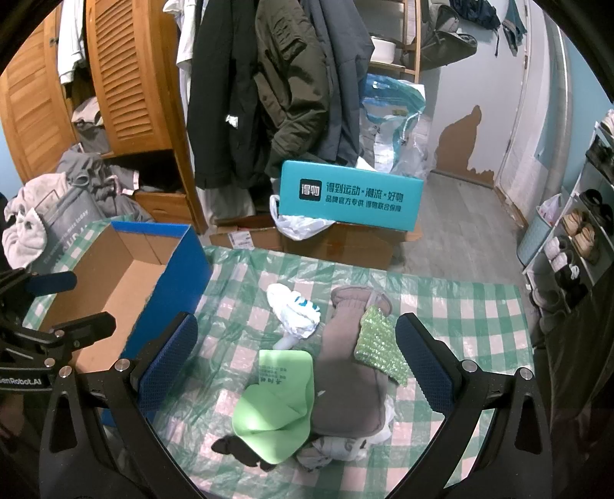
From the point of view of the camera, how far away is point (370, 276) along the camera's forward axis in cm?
38.1

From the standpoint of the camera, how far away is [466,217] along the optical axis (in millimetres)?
1093

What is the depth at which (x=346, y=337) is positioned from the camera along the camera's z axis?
0.289 meters

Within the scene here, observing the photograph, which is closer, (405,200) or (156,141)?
(405,200)

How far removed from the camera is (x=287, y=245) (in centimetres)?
73.0

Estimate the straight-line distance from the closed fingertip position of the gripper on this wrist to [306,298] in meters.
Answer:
0.250

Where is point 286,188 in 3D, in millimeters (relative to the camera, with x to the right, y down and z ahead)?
(-26, -144, 558)

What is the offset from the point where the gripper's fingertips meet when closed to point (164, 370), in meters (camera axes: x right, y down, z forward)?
(-0.051, 0.009, -0.059)

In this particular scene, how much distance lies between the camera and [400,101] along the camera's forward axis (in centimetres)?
43.6

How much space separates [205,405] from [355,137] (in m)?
0.573

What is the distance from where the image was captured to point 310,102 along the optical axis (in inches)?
17.20

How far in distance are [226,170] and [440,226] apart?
1022 mm

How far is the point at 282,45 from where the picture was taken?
385 mm

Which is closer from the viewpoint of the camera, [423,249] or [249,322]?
[249,322]

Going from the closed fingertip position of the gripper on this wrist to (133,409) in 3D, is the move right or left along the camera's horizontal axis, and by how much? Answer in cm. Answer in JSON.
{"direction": "left", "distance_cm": 4.8}

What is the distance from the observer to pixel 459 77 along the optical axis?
0.905 meters

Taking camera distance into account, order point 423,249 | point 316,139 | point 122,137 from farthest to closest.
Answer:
point 423,249 → point 122,137 → point 316,139

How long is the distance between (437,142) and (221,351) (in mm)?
1680

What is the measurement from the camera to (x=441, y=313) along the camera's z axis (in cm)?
33.7

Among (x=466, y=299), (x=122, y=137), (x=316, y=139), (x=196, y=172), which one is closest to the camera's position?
(x=466, y=299)

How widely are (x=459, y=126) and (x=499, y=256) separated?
88.2 cm

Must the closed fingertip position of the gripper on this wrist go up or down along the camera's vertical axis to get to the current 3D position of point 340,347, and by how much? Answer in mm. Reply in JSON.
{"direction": "down", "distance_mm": 91}

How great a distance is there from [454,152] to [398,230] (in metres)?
1.259

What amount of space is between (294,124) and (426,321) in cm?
47.7

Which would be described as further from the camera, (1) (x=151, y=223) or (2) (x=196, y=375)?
(1) (x=151, y=223)

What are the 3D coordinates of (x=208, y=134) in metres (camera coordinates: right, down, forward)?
(-0.239, -0.308, 0.558)

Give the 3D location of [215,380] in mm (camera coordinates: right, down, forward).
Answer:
(-110, 179, 273)
